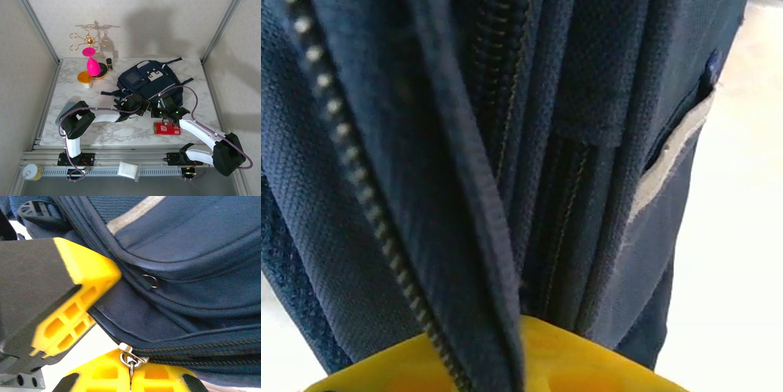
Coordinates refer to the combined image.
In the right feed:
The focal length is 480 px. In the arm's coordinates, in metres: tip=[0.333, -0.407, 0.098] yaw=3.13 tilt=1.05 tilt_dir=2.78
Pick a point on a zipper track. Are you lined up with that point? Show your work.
Zipper track: pixel (367, 196)
Going straight down, the gripper lands at: (409, 289)
Error right in the image ≈ -0.016 m
Error up in the image ≈ 0.055 m
Image right, in the arm's axes = (cos(yaw), sin(yaw)) = (cos(3.13), sin(3.13)) = (-1.000, 0.012)
Image up, in the arm's axes = (-sin(yaw), cos(yaw)) = (-0.012, -1.000)
Move = error right × image right + error up × image up = -0.016 × (-1.000, 0.012) + 0.055 × (-0.012, -1.000) = (0.015, -0.055) m
Goal = tip + move = (0.333, -0.407) + (0.015, -0.055) = (0.348, -0.462) m
Distance to move = √(0.015² + (-0.055)²) = 0.057 m
Lined up (within 0.02 m)? 0.057 ≥ 0.02, so no
